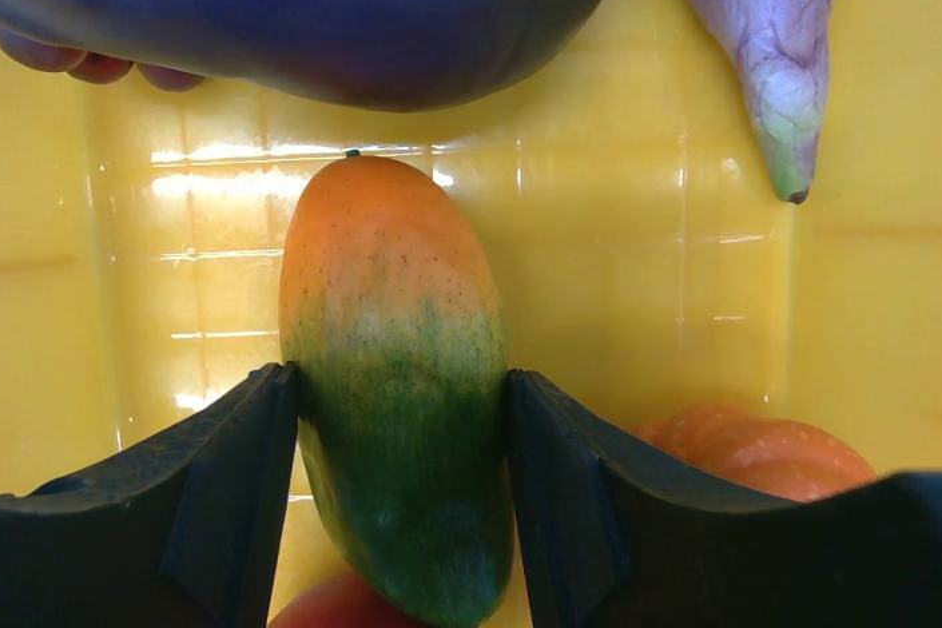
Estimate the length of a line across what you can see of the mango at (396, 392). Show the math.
Real span ≈ 4.7 cm
Opposite edges: (300, 396), (502, 388)
Apparent span = √((502 - 300)² + (396 - 388)²) = 202 px
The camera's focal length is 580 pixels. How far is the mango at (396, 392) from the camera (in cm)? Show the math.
Depth = focal length × real span / apparent span = 580 × 4.7 / 202 = 13.5 cm
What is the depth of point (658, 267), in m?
0.178
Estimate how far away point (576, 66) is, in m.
0.170
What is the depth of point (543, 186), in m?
0.176
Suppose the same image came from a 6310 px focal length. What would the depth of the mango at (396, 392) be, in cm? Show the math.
Depth = focal length × real span / apparent span = 6310 × 4.7 / 202 = 146.8 cm
